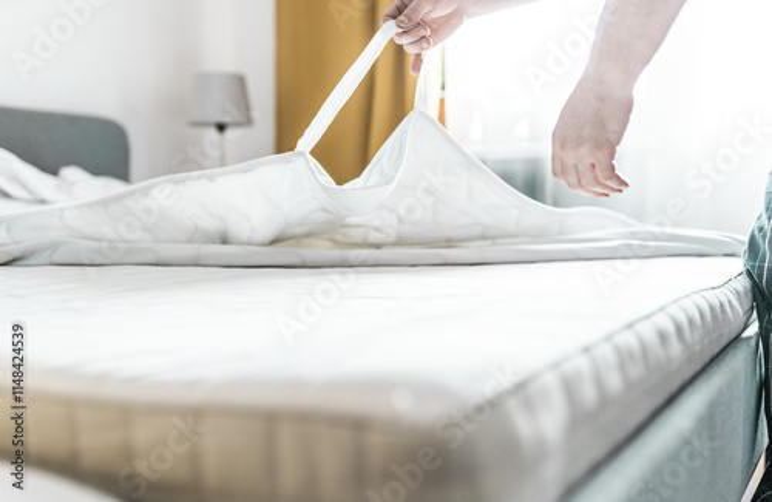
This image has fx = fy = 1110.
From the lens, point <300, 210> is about 1.81 meters away.
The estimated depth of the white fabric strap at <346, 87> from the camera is 1.82 meters.
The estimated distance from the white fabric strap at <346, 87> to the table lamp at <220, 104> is 2.48 meters.
